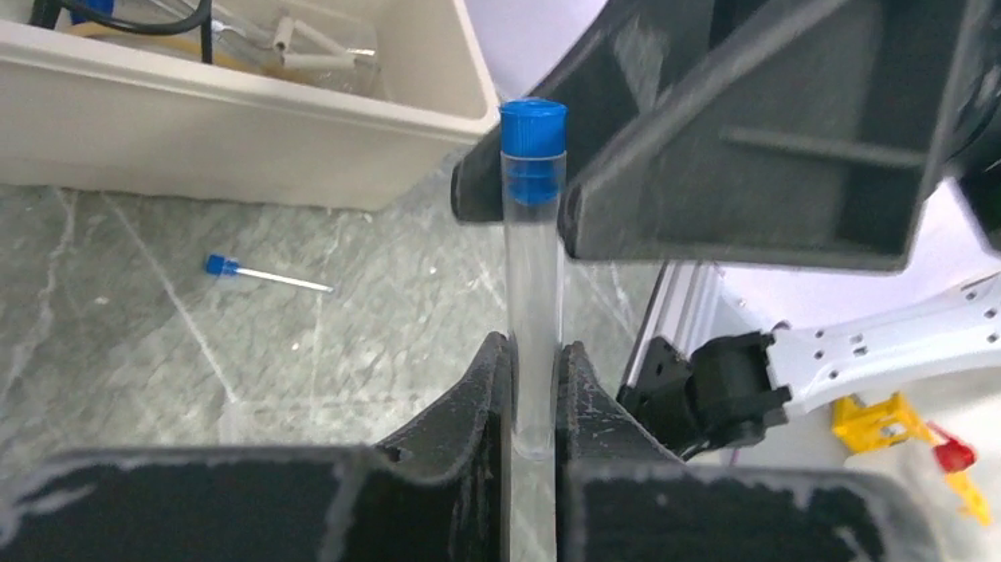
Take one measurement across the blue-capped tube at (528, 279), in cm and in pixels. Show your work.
Actual size ≈ 1.2 cm
Opposite edges: (506, 279), (562, 279)
Size in the image = 562 - 506 = 56 px
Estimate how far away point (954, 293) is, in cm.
43.8
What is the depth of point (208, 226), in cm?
38.8
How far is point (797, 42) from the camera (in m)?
0.11
